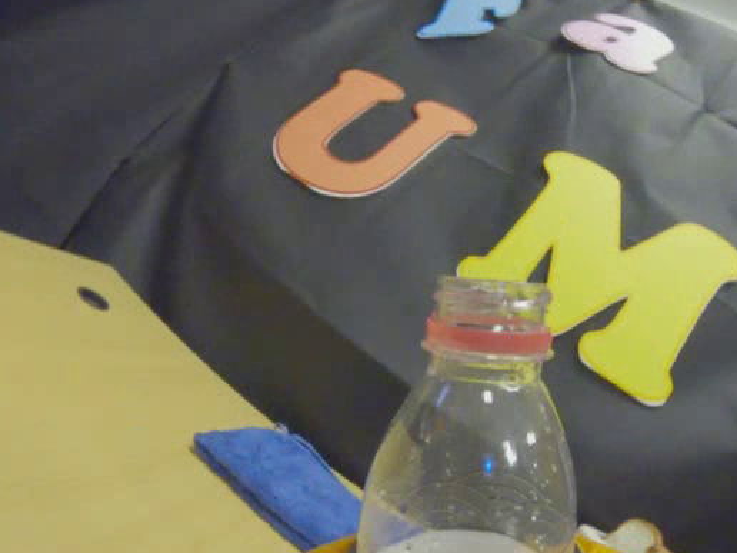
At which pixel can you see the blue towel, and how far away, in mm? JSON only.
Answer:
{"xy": [280, 482], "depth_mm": 453}

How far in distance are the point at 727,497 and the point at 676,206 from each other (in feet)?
1.67

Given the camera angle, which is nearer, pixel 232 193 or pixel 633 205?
pixel 633 205

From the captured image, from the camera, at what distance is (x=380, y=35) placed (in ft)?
3.22

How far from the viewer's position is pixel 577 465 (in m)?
0.51

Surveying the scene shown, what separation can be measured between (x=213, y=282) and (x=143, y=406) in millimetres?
350

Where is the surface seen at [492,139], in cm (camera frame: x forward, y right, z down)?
(76.5, 20.6, -28.3)

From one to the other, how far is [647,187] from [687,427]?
1.395ft

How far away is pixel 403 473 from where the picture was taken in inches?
4.11

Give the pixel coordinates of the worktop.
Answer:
[27,440]

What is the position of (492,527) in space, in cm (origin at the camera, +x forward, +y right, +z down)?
(8.9, 2.6, 6.7)

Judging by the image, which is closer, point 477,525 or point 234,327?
point 477,525

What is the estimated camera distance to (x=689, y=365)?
0.49m

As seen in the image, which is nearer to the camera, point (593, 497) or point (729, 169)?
point (593, 497)

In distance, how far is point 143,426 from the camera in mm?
437

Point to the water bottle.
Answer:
(466,527)

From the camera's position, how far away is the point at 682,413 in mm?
473

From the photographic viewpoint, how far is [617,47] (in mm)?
776

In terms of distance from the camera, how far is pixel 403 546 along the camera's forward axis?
9.5cm

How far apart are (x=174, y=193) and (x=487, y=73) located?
2.304ft
